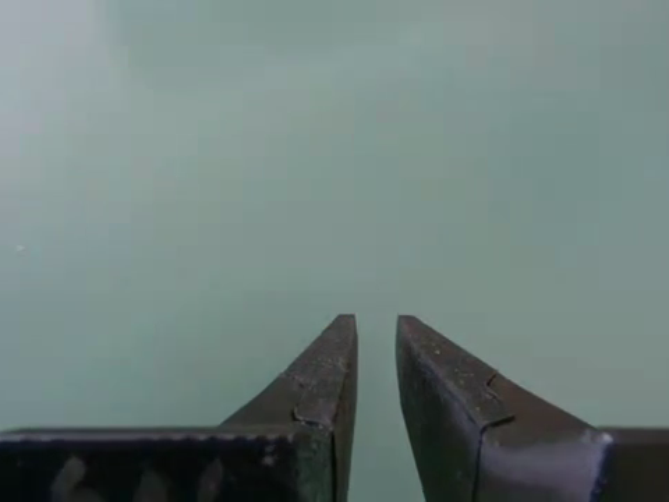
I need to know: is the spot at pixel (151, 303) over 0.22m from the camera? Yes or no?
no
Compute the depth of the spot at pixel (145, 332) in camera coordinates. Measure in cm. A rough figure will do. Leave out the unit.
13
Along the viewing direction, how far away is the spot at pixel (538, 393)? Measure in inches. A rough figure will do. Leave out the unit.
5
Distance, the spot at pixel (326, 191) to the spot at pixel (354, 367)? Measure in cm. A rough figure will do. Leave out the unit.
9
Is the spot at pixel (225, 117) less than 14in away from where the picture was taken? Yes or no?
yes
